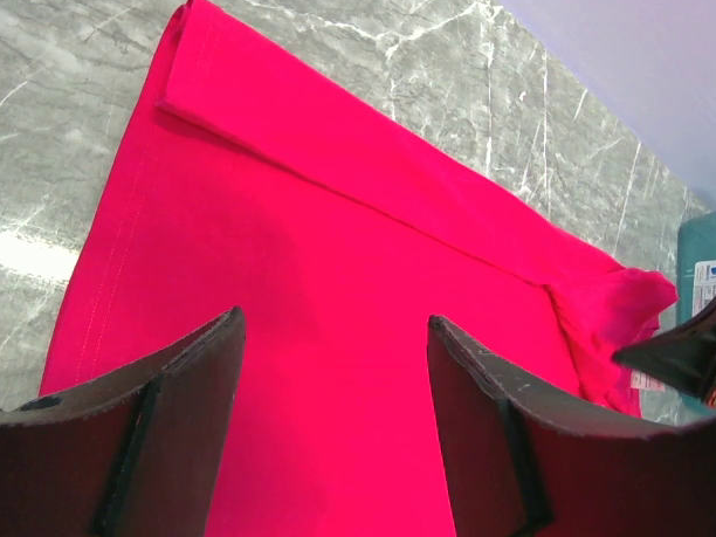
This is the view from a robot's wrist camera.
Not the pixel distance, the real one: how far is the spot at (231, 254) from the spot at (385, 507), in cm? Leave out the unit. 22.6
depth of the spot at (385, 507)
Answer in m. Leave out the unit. 0.352
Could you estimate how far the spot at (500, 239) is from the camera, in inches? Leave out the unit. 17.8
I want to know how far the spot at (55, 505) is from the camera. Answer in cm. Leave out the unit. 6.0
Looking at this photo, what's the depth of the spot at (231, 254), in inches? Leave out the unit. 11.9
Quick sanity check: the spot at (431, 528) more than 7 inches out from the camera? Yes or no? Yes
